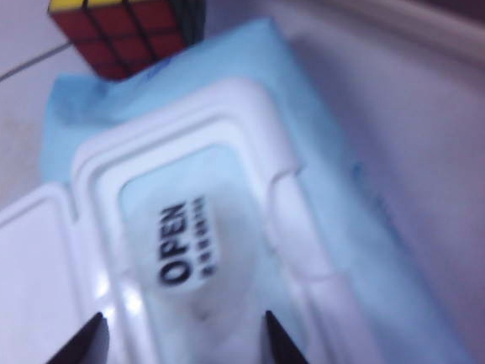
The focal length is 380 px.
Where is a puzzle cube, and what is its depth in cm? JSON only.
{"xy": [129, 18], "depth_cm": 17.3}
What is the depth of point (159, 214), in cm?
13.7
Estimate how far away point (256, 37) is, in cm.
15.6
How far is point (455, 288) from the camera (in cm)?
14.8
